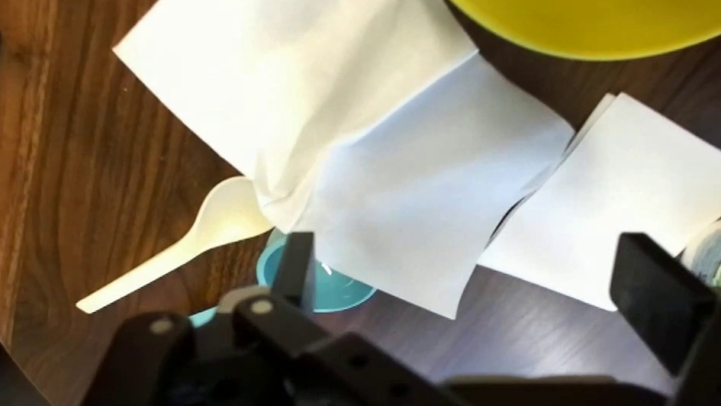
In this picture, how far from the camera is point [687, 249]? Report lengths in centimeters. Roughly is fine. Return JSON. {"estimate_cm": 35}
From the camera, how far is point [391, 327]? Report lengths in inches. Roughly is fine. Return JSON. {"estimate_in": 15}
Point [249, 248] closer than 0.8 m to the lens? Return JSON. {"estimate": true}
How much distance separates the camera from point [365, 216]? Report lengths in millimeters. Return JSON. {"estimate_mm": 292}
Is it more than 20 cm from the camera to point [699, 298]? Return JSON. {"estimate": false}
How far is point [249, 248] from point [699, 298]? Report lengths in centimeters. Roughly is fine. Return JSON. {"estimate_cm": 23}
